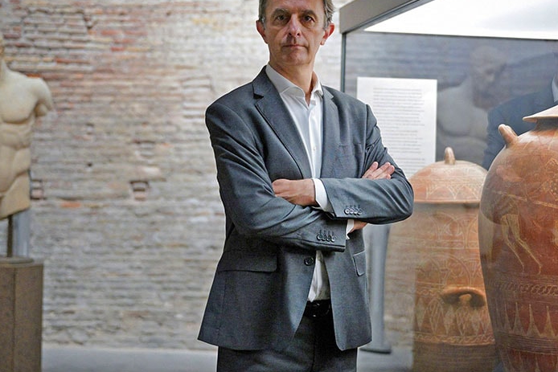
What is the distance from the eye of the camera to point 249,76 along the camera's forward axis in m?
6.67

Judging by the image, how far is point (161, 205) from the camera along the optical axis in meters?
6.71

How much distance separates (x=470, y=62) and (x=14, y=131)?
302cm

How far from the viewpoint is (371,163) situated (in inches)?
95.8

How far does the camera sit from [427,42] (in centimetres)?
318

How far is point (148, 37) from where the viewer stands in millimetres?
6702

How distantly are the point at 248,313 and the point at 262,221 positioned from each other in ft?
0.83

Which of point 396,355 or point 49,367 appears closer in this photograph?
point 396,355

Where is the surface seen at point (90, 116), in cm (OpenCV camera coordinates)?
(-146, -54, 668)

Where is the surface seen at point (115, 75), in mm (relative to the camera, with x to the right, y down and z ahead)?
(-1268, -854, 6685)

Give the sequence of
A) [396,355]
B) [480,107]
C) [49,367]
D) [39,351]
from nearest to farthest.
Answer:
[480,107] → [396,355] → [39,351] → [49,367]

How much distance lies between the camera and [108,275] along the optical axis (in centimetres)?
671

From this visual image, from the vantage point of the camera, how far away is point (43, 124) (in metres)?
6.68

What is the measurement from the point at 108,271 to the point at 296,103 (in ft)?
15.2

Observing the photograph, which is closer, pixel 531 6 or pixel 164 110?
pixel 531 6

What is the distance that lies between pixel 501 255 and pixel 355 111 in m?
0.60

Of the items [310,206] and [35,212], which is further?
[35,212]

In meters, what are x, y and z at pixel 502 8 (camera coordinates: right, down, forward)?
(0.69, -0.54, 2.60)

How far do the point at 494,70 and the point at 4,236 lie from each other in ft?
16.6

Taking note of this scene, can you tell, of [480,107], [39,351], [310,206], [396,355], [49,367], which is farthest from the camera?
[49,367]

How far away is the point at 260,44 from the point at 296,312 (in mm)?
4760

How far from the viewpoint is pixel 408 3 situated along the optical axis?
3173mm

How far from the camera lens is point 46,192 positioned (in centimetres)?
668
